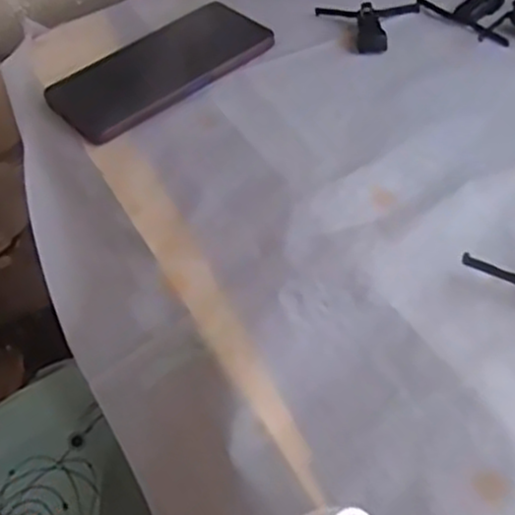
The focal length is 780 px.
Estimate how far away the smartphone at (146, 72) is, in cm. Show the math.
Edge pixels: (64, 121), (255, 21)
Physical size parallel to the image plane ≈ 15.9 cm
Size in the image = √((255 - 64)² + (121 - 21)²) = 216 px
Distance from the camera = focal length · physical size / size in the image = 780 · 15.9 / 216 = 57.4 cm
